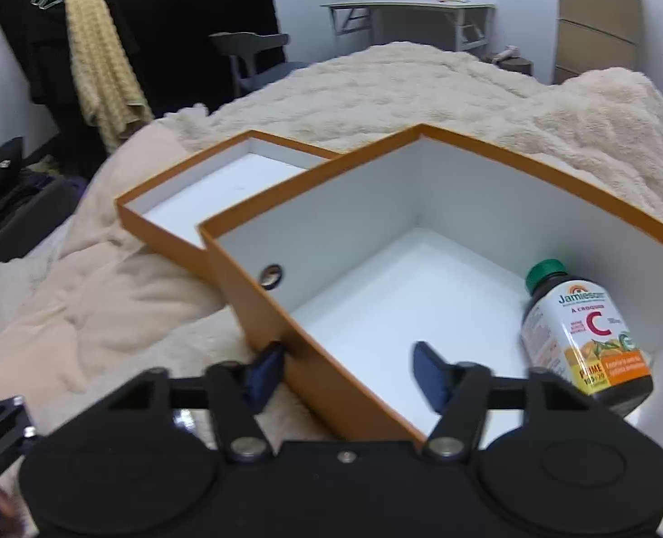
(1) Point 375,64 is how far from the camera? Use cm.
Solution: 110.0 cm
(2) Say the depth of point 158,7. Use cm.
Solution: 118.4 cm
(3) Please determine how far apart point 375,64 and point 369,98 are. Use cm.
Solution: 38.8 cm
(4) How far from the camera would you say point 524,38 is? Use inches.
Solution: 52.1 in
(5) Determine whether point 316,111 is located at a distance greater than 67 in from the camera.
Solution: no
